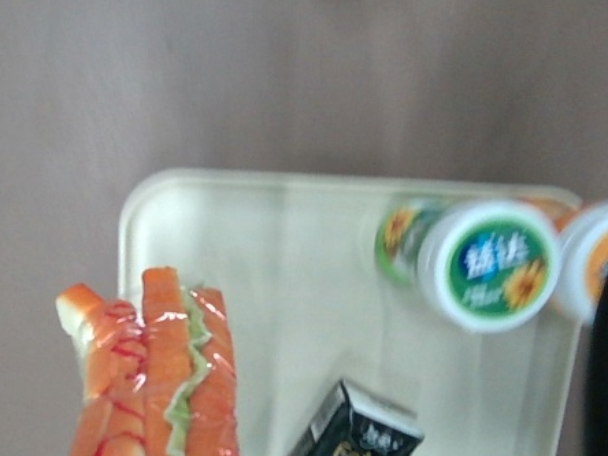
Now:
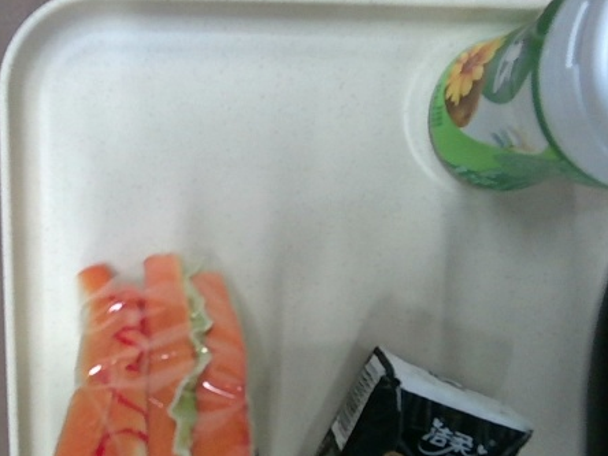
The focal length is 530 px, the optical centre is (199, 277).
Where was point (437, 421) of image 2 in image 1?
[371, 428]
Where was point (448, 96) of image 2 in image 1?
[384, 241]
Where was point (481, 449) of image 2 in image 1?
[395, 446]
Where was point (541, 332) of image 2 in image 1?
[439, 373]
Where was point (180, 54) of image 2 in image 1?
[227, 208]
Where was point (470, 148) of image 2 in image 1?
[394, 275]
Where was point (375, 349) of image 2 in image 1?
[339, 382]
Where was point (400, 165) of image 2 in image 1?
[357, 275]
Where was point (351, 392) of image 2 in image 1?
[323, 408]
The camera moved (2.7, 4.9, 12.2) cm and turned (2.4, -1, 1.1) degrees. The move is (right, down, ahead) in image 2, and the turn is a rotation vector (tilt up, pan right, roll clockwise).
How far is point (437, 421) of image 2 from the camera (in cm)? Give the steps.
Match in image 1: (371, 428)
Lens distortion: small
Without the rotation = (371, 428) rotated by (-2.4, 1, -1.1) degrees = (387, 450)
Disparity in x = 387 − 437 = -50 px
Pixels from centre = 387 − 199 = 188 px
Depth = (focal length × move right − pixels from centre × move ahead) / disparity = (530 × 2.7 − 188 × 12.2) / (-50) = (1431 − 2293.6) / (-50) = -862.6 / (-50) = 17.3 cm
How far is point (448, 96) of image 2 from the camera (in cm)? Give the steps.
Match in image 1: (384, 241)
Lens distortion: small
Without the rotation = (384, 241) rotated by (-2.4, 1, -1.1) degrees = (394, 259)
Disparity in y = 259 − 96 = 163 px
Pixels from centre = 259 − 277 = -18 px
Depth = (focal length × move down − pixels from centre × move ahead) / disparity = (530 × 4.9 − (-18) × 12.2) / 163 = (2597 − (-219.6)) / 163 = 2816.6 / 163 = 17.3 cm
